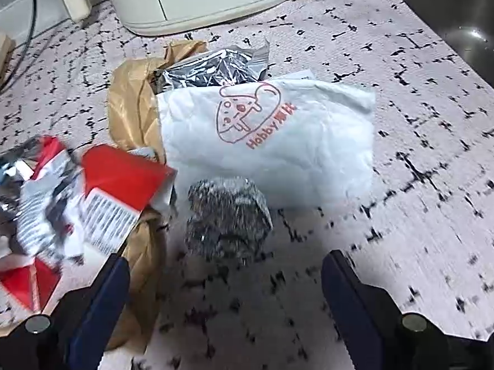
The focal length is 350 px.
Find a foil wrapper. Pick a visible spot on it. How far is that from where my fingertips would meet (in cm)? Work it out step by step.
Where the fingertips would meet: pixel (226, 260), depth: about 12.9 cm
Foil wrapper: pixel (225, 66), depth: about 22.0 cm
Forward = object depth - fingertip depth = 22.0 - 12.9 = 9.1 cm
Right of the fingertips: about 0.0 cm
Down from the fingertips: about -10.1 cm
Total distance = sqrt(forward^2 + right^2 + down^2) = sqrt(9.1^2 + 0.0^2 + (-10.1)^2) = 13.6 cm
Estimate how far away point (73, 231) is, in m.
0.158
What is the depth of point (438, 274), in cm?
15.3
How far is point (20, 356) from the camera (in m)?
0.061
